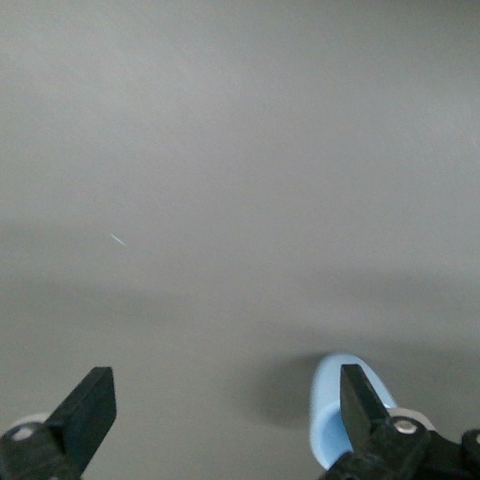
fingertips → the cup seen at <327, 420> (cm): 21
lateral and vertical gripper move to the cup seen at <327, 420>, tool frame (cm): right 7 and down 11
